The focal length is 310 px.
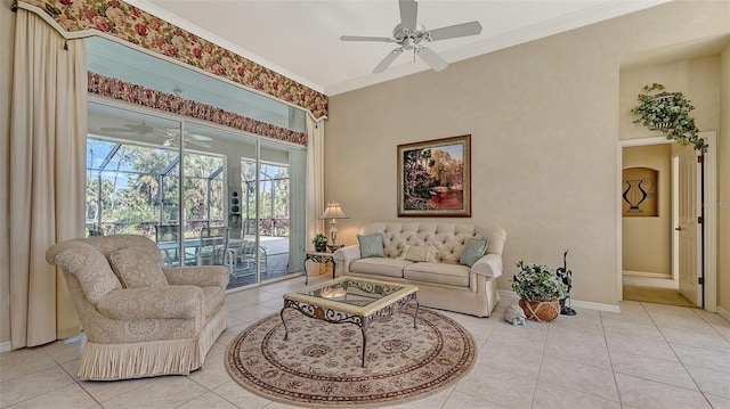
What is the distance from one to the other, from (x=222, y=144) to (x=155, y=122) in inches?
34.9

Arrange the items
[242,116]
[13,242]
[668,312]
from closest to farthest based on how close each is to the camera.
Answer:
[13,242]
[668,312]
[242,116]

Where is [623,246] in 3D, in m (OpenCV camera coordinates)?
(4.64, 0.76, 5.66)

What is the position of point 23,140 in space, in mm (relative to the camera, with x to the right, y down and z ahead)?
(-2934, -549, 2703)

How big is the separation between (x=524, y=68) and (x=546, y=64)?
0.26 metres

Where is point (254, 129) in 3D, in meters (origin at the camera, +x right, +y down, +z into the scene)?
(-1.69, -1.16, 4.83)

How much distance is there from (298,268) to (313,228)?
0.77m

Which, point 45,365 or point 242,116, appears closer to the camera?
point 45,365

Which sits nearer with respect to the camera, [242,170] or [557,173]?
[557,173]

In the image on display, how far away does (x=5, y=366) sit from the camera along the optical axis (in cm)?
240

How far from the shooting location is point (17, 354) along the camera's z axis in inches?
102

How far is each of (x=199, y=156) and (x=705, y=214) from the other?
627 cm

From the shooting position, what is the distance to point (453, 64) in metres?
4.59

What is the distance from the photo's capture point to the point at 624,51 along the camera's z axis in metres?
3.51

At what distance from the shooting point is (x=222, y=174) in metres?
4.50

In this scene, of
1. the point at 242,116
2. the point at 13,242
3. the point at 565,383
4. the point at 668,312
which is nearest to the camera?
the point at 565,383

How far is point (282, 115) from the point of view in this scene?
5.36m

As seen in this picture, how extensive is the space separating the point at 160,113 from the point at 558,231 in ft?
16.5

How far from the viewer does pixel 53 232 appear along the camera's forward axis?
283 centimetres

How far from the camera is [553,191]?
12.8ft

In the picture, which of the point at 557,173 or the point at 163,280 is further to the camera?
the point at 557,173

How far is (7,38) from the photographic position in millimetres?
2689

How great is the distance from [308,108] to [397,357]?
4.47 metres
